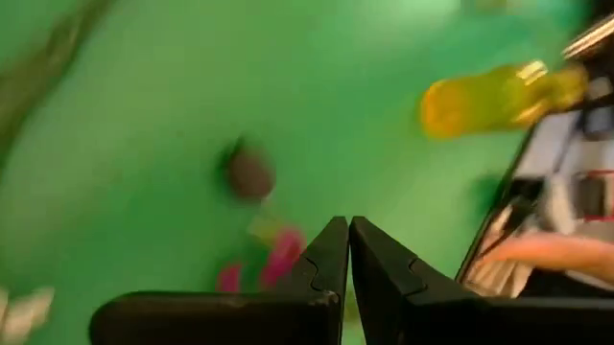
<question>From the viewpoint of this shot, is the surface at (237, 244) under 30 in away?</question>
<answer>Yes.</answer>
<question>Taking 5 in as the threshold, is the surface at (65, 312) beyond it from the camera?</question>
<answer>Yes.</answer>
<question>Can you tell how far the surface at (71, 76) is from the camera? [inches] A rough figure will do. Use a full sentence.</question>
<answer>The surface at (71, 76) is at a depth of 8 in.</answer>
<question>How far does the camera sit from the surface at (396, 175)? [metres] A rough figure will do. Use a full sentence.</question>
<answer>From where the picture was taken, the surface at (396, 175) is about 0.36 m away.</answer>
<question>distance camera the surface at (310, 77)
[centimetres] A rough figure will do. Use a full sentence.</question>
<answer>The depth of the surface at (310, 77) is 29 cm.</answer>
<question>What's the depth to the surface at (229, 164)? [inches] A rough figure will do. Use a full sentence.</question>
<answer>Looking through the camera, the surface at (229, 164) is about 10 in away.</answer>
